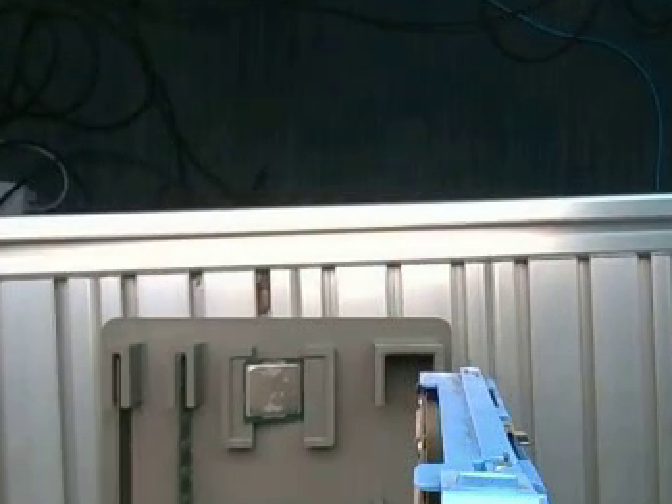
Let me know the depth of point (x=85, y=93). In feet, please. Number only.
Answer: 4
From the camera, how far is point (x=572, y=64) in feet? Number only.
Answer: 4
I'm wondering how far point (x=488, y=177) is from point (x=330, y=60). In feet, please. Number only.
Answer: 1
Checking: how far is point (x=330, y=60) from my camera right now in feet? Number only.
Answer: 4
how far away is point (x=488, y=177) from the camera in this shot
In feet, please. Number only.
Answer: 4
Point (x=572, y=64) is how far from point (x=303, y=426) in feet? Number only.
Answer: 3
